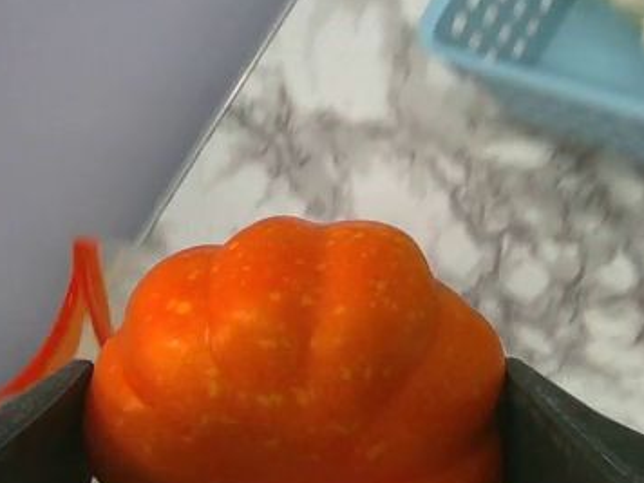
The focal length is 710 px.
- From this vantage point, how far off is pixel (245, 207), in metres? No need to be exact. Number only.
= 0.51
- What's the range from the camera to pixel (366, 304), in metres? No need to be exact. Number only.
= 0.11
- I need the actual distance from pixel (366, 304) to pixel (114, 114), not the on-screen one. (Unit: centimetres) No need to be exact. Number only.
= 50
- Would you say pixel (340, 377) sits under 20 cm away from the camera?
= yes
